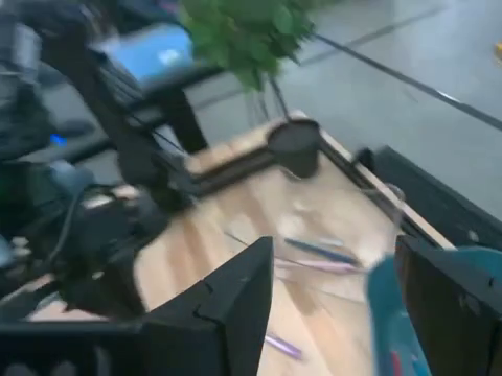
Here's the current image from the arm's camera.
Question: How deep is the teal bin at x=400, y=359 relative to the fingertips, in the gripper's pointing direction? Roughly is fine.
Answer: 10 in

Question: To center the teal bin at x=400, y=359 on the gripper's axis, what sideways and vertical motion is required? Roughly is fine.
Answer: right 5 in / down 12 in

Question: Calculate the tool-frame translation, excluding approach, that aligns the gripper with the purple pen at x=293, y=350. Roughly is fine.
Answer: left 1 in / down 13 in

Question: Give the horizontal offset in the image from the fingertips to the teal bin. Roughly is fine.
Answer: right 5 in

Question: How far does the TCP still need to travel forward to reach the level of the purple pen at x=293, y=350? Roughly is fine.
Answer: 11 in

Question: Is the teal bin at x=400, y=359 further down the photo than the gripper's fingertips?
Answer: yes

